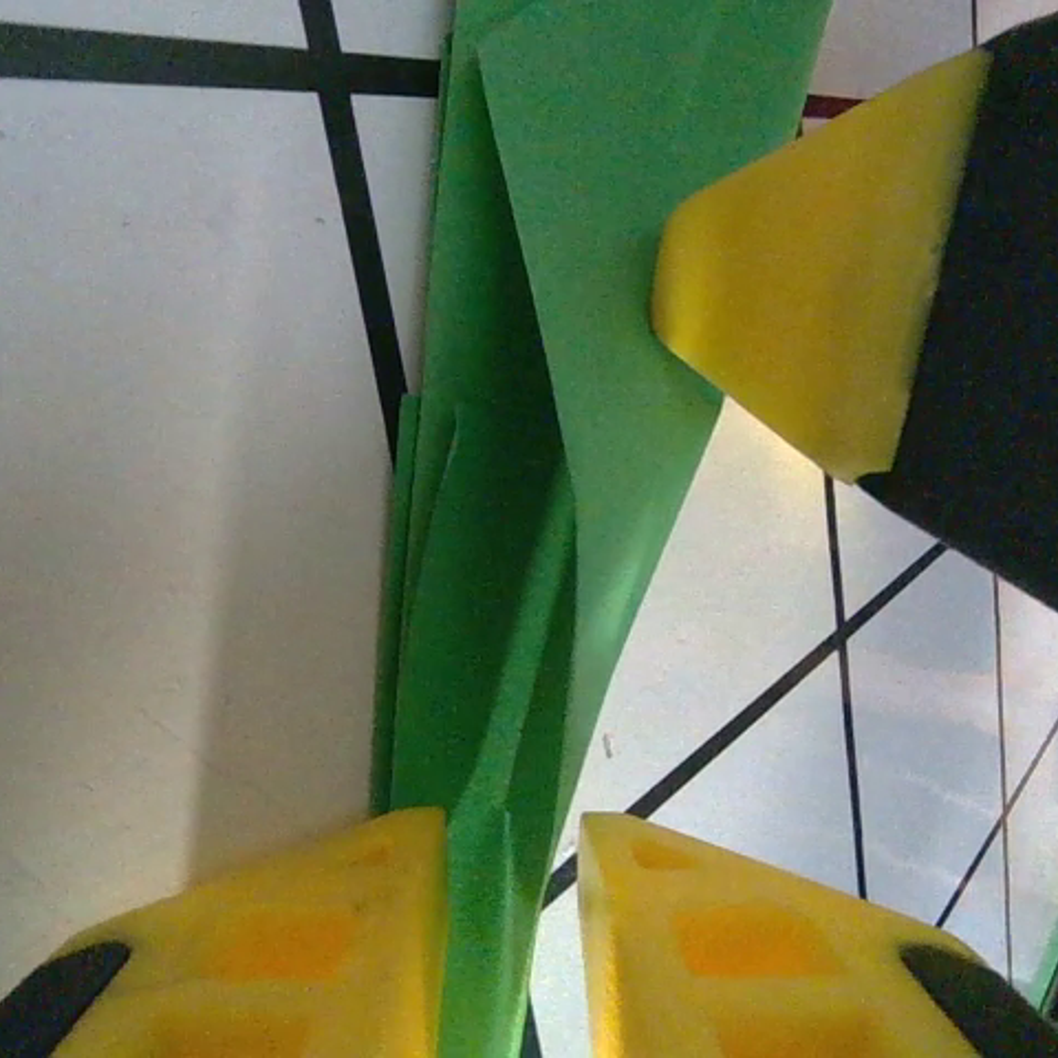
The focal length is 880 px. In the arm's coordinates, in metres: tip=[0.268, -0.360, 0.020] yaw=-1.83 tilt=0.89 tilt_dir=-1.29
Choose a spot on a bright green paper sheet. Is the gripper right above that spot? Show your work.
Bright green paper sheet: pixel (560, 430)
Where the gripper would land: (469, 836)
Offset right in the image ≈ 0.011 m
Offset up in the image ≈ 0.046 m
Image right, in the arm's axes = (cos(yaw), sin(yaw)) = (cos(-1.83), sin(-1.83)) = (-0.256, -0.967)
Image up, in the arm's axes = (-sin(yaw), cos(yaw)) = (0.967, -0.256)
Move = offset right × image right + offset up × image up = 0.011 × (-0.256, -0.967) + 0.046 × (0.967, -0.256) = (0.042, -0.022) m
New position = tip + move = (0.268, -0.360) + (0.042, -0.022) = (0.310, -0.382) m
Distance to move = √(0.042² + (-0.022)²) = 0.047 m
Lined up (within 0.02 m)? 0.047 ≥ 0.02, so no
